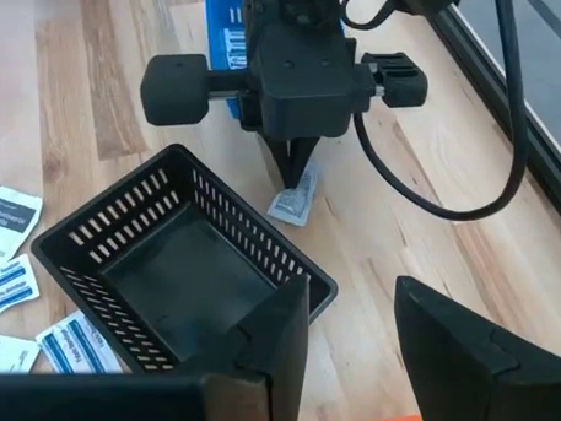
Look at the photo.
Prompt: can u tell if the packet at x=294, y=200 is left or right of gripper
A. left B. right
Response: A. left

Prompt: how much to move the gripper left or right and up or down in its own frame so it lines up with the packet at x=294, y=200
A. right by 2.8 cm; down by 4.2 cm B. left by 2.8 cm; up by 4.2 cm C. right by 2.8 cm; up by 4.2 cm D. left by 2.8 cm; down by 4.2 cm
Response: D. left by 2.8 cm; down by 4.2 cm

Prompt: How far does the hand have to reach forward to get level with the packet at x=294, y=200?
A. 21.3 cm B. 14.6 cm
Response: A. 21.3 cm

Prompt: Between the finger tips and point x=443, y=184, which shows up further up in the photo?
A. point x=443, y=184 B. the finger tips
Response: A. point x=443, y=184

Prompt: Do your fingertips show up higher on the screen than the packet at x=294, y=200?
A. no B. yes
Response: A. no

